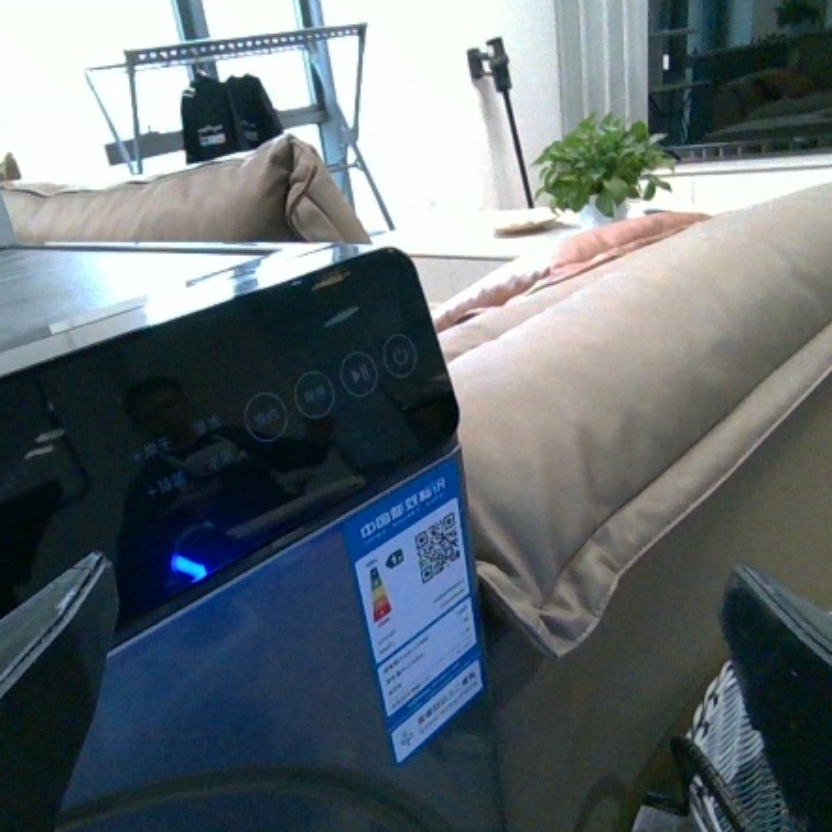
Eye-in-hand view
The separation between the fingertips and the long beige padded cushion at (613,395) measures 434 mm.
Ignoring sideways offset, the blue-white label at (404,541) is ahead of the fingertips along the gripper's axis by 183 mm.
Right now, the washing machine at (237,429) is 168 mm from the gripper tips.
